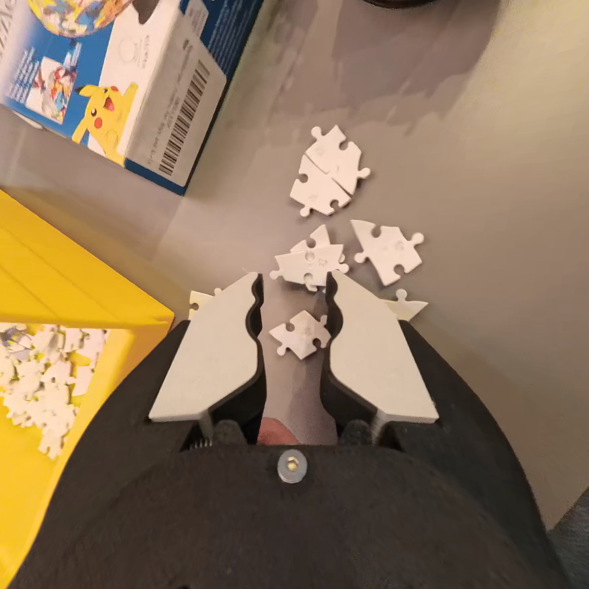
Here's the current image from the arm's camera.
For the spot at (328, 208) versus the spot at (252, 398), closer to the camera is the spot at (252, 398).
For the spot at (556, 265) versus the spot at (47, 76), closer to the camera is the spot at (556, 265).
For the spot at (69, 330) versus the spot at (518, 200), closer to the camera is the spot at (518, 200).
A straight line from the spot at (556, 265) to the spot at (47, 76) would be 11.8 inches long.
